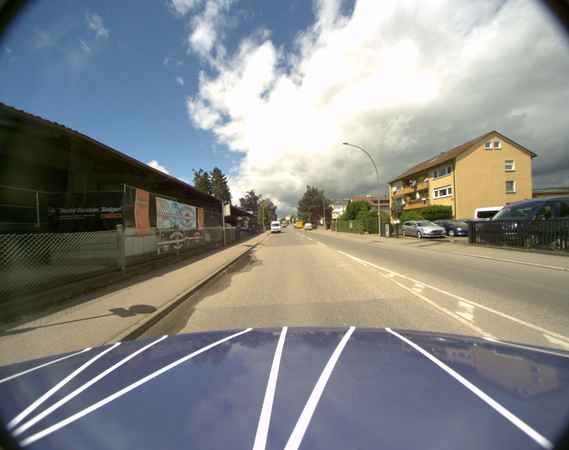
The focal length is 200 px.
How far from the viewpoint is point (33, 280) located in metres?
5.59

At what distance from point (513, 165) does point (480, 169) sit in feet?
14.7

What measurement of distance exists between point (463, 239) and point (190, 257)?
1873 centimetres

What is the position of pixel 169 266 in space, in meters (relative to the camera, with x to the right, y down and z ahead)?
(-4.49, 1.51, 7.74)

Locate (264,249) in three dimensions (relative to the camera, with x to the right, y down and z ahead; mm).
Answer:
(-1538, 1631, 14469)

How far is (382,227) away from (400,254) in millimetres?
10855

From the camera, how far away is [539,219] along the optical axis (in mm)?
9632

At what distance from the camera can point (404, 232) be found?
65.4ft

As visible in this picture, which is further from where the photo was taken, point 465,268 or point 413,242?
point 413,242

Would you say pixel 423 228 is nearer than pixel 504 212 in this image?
No

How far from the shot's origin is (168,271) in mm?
7159

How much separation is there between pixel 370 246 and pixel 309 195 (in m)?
44.8

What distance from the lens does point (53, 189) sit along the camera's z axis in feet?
28.8

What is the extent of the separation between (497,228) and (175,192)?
22.4 metres

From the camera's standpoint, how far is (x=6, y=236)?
6744mm

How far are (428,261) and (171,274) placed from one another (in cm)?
994

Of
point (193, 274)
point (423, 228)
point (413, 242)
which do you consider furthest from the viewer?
point (423, 228)

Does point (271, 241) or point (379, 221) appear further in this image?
point (379, 221)

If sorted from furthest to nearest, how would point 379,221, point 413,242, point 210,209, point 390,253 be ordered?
1. point 210,209
2. point 379,221
3. point 413,242
4. point 390,253

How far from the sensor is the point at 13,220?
24.3ft

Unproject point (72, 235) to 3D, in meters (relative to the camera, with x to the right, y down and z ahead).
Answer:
(-7.23, 0.29, 6.77)

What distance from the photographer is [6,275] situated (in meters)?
6.05

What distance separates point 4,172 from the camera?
7202mm
